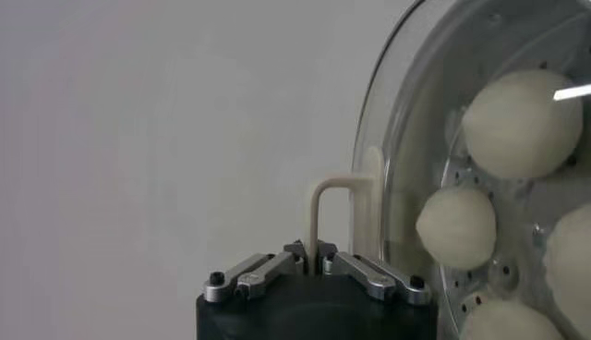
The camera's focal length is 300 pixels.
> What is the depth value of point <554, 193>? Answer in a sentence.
The estimated depth of point <554, 193> from the camera is 8.2 in.
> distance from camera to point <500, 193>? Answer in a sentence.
Point <500, 193> lies at roughly 10.0 in from the camera.
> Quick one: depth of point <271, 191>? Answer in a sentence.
In this image, the depth of point <271, 191> is roughly 21.1 in.
